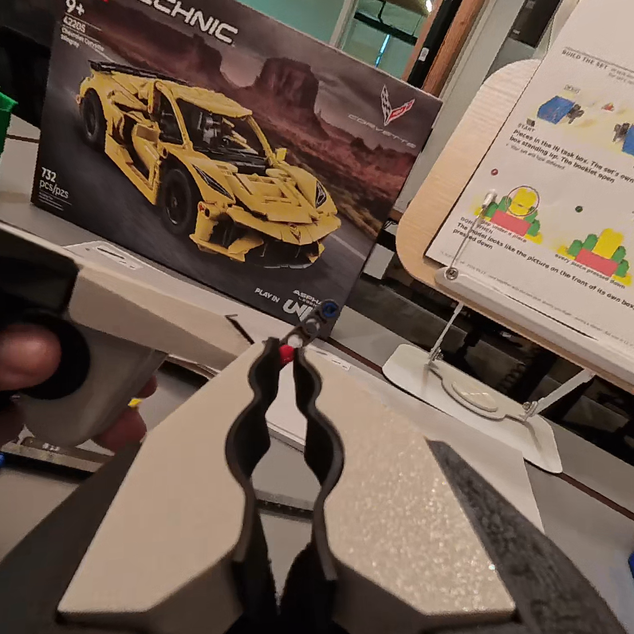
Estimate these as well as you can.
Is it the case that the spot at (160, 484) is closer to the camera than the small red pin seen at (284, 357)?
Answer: yes
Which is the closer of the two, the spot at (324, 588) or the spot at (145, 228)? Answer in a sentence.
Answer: Of the spot at (145, 228) and the spot at (324, 588), the one nearer the lens is the spot at (324, 588).
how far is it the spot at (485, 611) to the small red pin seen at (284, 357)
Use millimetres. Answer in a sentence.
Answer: The segment joining the spot at (485, 611) and the small red pin seen at (284, 357) has a length of 91 mm.
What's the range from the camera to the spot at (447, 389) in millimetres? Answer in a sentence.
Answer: Measured from the camera, the spot at (447, 389) is 566 mm away.
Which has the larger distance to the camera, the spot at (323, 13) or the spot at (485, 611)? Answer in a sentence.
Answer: Checking the spot at (323, 13) against the spot at (485, 611), the farther from the camera turns out to be the spot at (323, 13).
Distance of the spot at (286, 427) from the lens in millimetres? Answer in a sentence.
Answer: The spot at (286, 427) appears at a camera distance of 348 mm.
